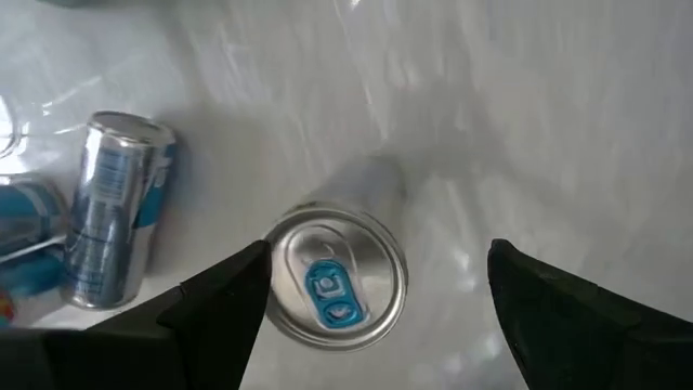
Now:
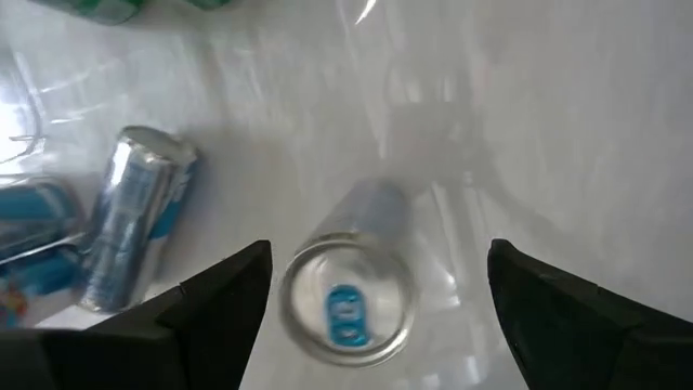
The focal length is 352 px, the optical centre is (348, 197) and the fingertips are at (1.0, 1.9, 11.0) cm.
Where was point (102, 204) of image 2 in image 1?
[81, 195]
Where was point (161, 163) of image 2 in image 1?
[137, 146]
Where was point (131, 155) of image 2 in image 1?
[103, 140]
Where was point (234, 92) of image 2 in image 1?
[210, 69]
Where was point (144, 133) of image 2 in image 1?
[116, 118]
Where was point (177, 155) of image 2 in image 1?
[153, 137]
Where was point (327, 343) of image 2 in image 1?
[313, 325]
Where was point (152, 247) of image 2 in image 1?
[139, 237]
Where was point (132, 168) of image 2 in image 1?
[106, 154]
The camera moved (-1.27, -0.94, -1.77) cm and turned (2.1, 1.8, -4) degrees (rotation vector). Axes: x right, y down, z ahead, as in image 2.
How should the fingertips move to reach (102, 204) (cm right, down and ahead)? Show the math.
Same point in image 1: (81, 195)
Lens distortion: small
Without the rotation = (81, 195) rotated by (-2.1, -1.8, 4) degrees = (64, 189)
Parallax in x = 64 − 102 = -38 px
Pixels from centre = 64 − 348 = -284 px
Depth = (focal length × move right − pixels from centre × move ahead) / parallax = (352 × (-1.27) − (-284) × (-1.77)) / (-38) = (-447.04 − 502.68) / (-38) = -949.72 / (-38) = 25.0 cm
Right of the camera ≈ -17.7 cm
Down from the camera ≈ 0.5 cm
Offset = (right, down, depth) − fingertips = (-17.7, 0.5, 25.0) − (1.0, 1.9, 11.0) = (-18.7, -1.4, 14.0) cm
Between the fingers? no
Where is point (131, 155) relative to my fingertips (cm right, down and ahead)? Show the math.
Same point in image 1: (103, 140)
Lens distortion: small
Without the rotation = (103, 140) rotated by (-2.1, -1.8, 4) degrees = (92, 134)
Parallax in x = 92 − 131 = -39 px
Pixels from centre = 92 − 348 = -256 px
Depth = (focal length × move right − pixels from centre × move ahead) / parallax = (352 × (-1.27) − (-256) × (-1.77)) / (-39) = (-447.04 − 453.12) / (-39) = -900.16 / (-39) = 23.1 cm
Right of the camera ≈ -14.4 cm
Down from the camera ≈ -2.8 cm
Offset = (right, down, depth) − fingertips = (-14.4, -2.8, 23.1) − (1.0, 1.9, 11.0) = (-15.4, -4.7, 12.1) cm
Between the fingers? no
